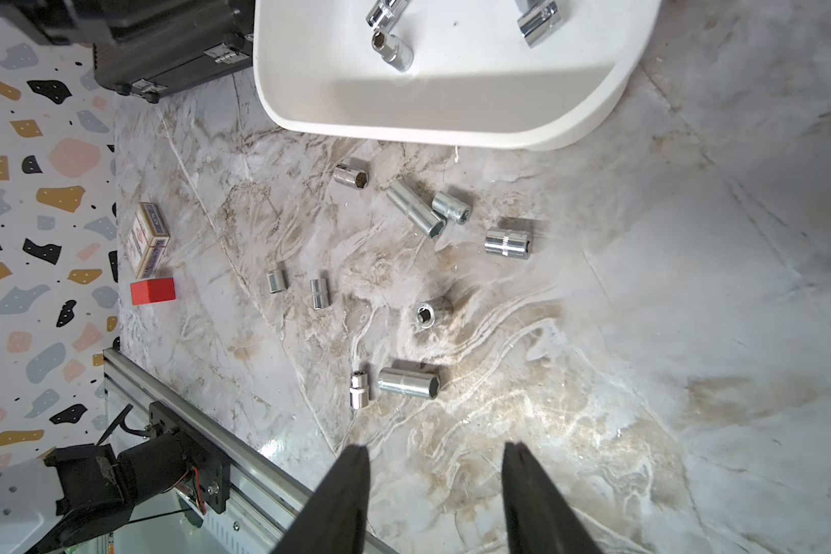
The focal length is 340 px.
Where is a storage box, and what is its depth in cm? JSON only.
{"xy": [147, 241], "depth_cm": 45.8}
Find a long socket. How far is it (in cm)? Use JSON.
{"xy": [401, 195], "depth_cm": 24.5}
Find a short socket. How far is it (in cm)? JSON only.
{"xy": [320, 290], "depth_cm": 30.3}
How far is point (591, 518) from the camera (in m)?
0.206
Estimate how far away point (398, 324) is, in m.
0.272
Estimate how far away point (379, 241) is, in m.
0.277
